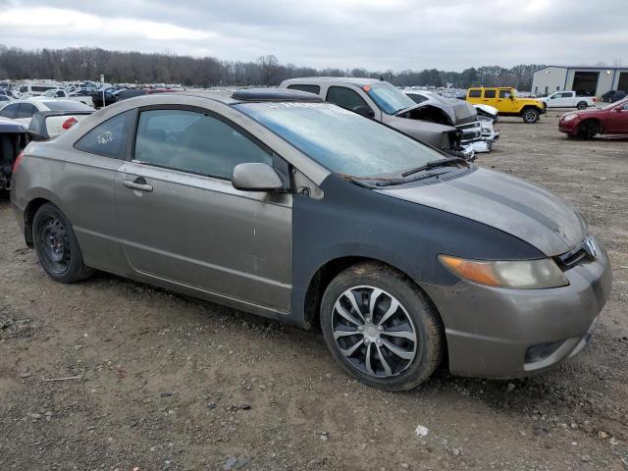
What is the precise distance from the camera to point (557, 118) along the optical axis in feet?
112

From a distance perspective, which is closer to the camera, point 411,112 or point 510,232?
point 510,232

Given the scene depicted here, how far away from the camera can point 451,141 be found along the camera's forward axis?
863 centimetres

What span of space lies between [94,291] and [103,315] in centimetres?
48

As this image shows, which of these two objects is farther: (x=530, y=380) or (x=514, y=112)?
(x=514, y=112)

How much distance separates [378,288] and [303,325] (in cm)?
60

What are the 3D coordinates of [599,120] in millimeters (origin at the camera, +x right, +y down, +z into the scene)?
(9370, -3790, 17844)

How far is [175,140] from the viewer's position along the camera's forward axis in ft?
11.8

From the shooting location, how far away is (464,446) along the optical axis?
8.30 feet

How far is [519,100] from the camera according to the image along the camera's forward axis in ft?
102

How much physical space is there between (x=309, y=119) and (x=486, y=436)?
2174 millimetres

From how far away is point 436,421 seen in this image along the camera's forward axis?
2.72 meters

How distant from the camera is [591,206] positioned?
7648 mm

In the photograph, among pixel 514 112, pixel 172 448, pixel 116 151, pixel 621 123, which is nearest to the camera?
pixel 172 448

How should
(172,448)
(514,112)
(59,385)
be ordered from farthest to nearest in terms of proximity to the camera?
(514,112)
(59,385)
(172,448)

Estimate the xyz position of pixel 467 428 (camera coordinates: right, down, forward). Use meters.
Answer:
(0.76, 0.95, 2.67)

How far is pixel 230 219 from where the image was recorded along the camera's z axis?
10.5 feet

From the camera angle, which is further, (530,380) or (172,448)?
(530,380)

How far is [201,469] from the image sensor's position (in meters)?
2.40

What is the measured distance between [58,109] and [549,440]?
43.0 feet

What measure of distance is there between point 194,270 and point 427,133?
5789 mm

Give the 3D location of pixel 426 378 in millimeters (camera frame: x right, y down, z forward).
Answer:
(585, 743, 2826)

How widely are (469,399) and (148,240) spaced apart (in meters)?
2.24
